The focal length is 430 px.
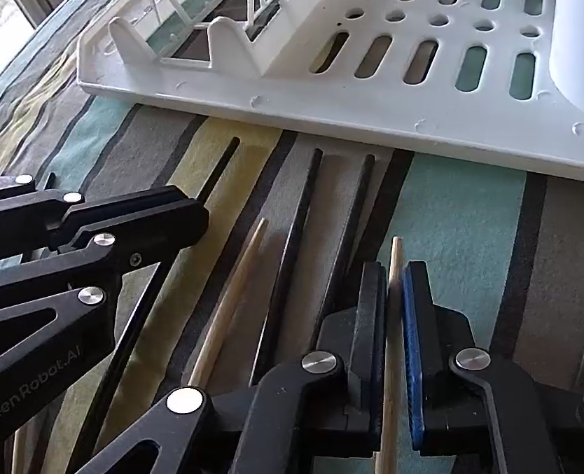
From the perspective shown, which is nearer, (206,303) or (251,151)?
(206,303)

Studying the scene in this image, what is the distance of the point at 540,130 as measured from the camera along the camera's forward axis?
5.14 inches

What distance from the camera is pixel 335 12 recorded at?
0.20 metres

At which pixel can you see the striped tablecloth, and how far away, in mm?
[533,259], 126 mm

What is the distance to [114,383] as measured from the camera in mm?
157

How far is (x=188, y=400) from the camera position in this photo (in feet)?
0.25

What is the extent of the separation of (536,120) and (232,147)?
0.13m

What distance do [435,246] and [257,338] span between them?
0.07 m

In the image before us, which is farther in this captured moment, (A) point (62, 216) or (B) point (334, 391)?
(A) point (62, 216)

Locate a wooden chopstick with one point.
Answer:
[389,405]

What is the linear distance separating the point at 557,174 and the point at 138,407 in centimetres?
17.3

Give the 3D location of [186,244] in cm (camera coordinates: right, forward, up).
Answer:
(-4.0, 16.2, -0.3)

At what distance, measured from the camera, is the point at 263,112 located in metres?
0.17

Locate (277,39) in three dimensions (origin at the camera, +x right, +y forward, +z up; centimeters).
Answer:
(-1.0, 19.6, 9.5)

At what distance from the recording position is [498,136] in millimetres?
134

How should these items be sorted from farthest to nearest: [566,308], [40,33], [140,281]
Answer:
[40,33], [140,281], [566,308]

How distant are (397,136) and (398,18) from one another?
8.9 cm

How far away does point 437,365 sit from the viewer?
0.08m

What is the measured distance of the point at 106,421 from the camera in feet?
0.49
